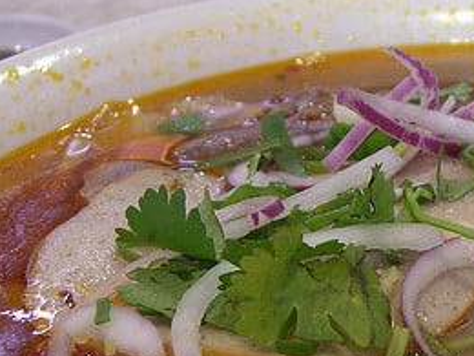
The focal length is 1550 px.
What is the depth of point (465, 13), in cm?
41.9
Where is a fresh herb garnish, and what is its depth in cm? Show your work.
Location: (172, 227)
Edges: (115, 230), (223, 232)
Size in the image = sqrt((223 - 115)**2 + (232 - 230)**2) = 108 px
Physical size ~ 2.0 cm
Distance = focal length * physical size / size in the image = 1550 * 2.0 / 108 = 28.7 cm
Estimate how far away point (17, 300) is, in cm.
30.1
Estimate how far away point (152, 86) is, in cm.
38.2
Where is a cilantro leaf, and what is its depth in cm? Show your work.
Location: (307, 296)
Edges: (228, 283), (389, 309)
Size in the image = sqrt((389 - 228)**2 + (309 - 283)**2) = 163 px
Physical size ~ 2.9 cm
Distance = focal length * physical size / size in the image = 1550 * 2.9 / 163 = 27.6 cm
